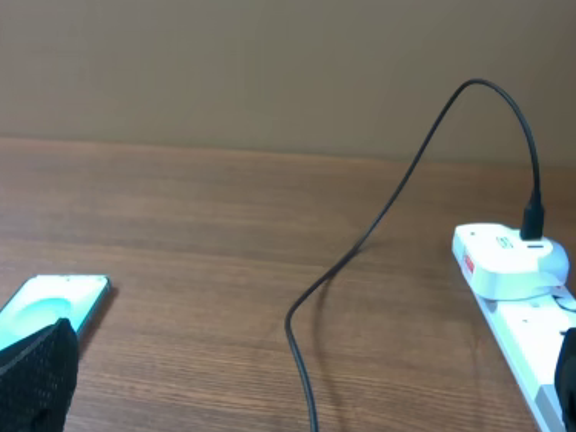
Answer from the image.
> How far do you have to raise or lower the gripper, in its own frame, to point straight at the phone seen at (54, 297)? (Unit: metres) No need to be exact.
0.18 metres down.
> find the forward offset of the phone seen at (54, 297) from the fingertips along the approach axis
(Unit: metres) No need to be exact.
~0.23 metres.
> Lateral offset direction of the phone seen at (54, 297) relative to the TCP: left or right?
Left.
